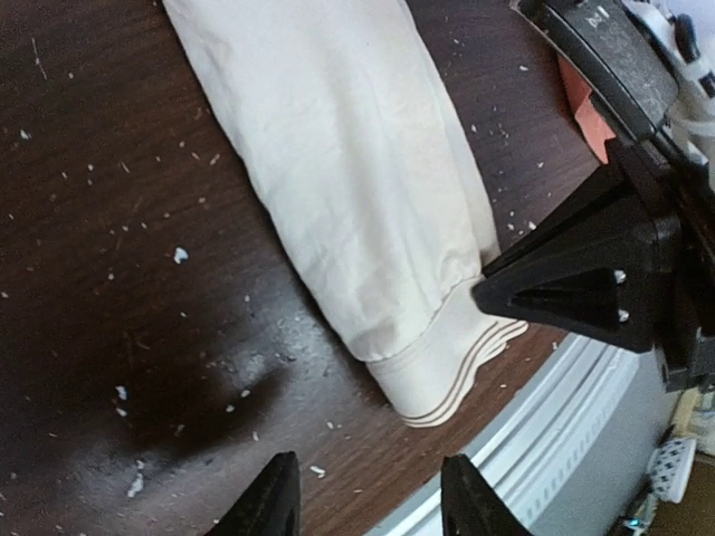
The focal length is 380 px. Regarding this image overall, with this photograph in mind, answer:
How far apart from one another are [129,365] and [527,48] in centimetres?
28.1

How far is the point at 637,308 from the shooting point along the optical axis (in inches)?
4.54

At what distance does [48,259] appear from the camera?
3.46 inches

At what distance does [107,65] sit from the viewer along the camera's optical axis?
91 millimetres

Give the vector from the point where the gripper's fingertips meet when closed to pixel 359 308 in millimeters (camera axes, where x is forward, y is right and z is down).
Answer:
(33, -4, -42)

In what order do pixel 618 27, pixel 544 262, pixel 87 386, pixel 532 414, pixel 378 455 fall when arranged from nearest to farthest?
1. pixel 618 27
2. pixel 87 386
3. pixel 544 262
4. pixel 378 455
5. pixel 532 414

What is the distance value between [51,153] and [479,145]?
0.19 meters

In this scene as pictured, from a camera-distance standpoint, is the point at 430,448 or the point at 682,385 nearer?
the point at 682,385

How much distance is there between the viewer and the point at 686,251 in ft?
0.30

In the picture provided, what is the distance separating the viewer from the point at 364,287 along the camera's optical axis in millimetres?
125

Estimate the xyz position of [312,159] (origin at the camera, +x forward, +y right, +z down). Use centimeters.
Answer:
(11.8, -1.8, -3.9)

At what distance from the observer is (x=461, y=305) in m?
0.15

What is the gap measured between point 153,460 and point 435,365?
10.9 centimetres

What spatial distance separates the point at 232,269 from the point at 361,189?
0.05 m

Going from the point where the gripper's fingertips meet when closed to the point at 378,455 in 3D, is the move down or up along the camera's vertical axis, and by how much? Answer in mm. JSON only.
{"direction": "down", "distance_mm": 28}

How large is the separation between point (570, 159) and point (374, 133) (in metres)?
0.19

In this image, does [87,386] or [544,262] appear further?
[544,262]

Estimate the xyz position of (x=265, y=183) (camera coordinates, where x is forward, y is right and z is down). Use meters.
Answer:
(0.116, -0.033, -0.031)

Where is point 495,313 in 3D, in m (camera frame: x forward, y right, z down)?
(0.155, 0.055, 0.015)

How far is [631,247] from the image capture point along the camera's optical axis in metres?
0.10

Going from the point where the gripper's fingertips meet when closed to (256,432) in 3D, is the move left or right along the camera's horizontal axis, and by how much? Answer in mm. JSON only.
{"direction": "left", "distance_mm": 43}

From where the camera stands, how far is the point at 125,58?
0.09 meters

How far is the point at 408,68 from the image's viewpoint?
0.13 meters

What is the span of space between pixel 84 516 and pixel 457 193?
0.632 feet

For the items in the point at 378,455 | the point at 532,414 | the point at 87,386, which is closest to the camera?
the point at 87,386

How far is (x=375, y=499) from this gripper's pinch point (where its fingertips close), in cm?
8.7

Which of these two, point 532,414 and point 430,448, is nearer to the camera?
point 430,448
